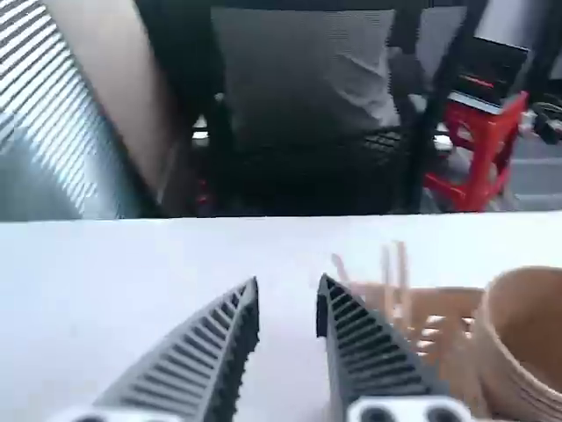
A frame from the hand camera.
<question>What is the depth value of pixel (65,61), in cm? Digits only.</question>
<answer>87.1</answer>
<question>Let me know the depth of pixel (110,331). I need it in cm. Digits only.</question>
<answer>40.2</answer>
<question>Tell me whether pixel (140,89) is closer to the camera than pixel (410,270).</question>
<answer>No</answer>
